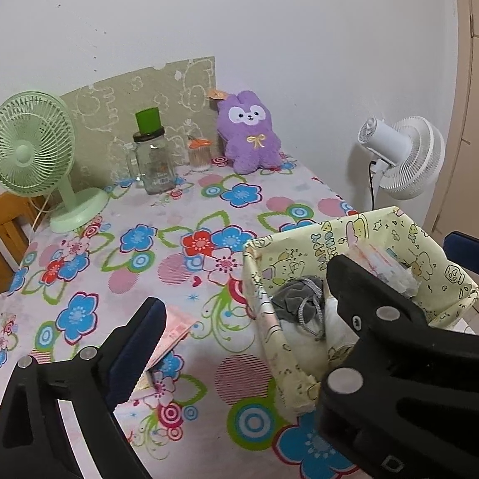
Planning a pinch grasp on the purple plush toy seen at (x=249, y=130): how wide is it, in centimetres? 12.0 centimetres
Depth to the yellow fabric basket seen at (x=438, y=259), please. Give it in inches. I'd estimate 8.6 inches.
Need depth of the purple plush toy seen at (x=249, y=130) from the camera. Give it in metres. Roughly 0.556 metres.
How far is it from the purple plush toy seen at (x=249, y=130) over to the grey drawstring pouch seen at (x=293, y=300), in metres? Around 0.438 metres, point to point.
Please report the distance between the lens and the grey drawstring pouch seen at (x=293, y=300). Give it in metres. It's about 0.238 metres away.
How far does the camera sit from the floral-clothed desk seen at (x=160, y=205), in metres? Somewhere near 0.499 metres.
